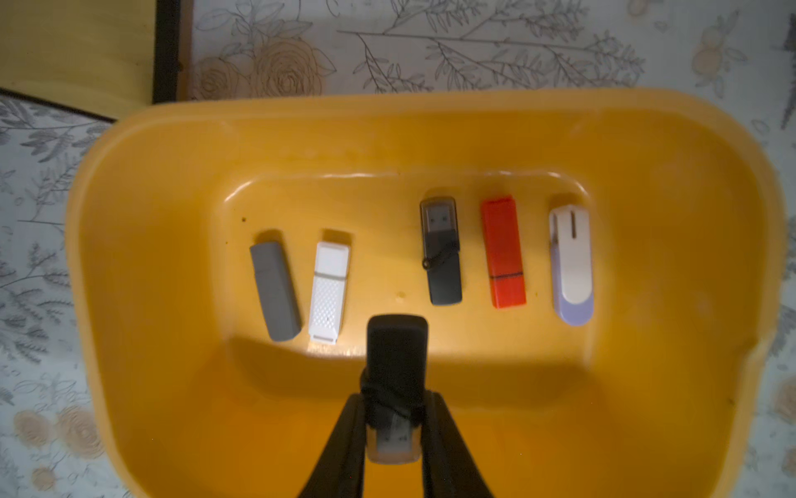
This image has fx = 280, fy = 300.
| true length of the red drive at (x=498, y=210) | 5.5 cm |
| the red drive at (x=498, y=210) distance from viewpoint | 14.5 cm |
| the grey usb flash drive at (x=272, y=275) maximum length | 5.5 cm |
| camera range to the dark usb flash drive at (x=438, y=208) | 14.8 cm |
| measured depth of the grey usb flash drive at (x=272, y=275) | 16.1 cm |
